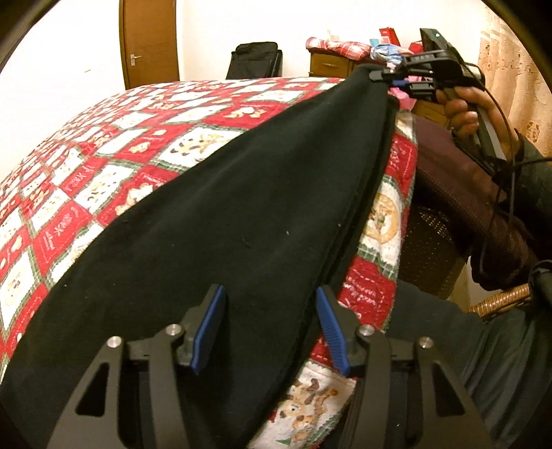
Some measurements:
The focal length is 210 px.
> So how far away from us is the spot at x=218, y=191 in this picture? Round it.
15 cm
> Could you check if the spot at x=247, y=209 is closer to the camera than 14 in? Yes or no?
yes
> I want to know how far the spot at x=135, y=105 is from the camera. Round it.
48 cm
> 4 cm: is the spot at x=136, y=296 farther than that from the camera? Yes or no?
yes
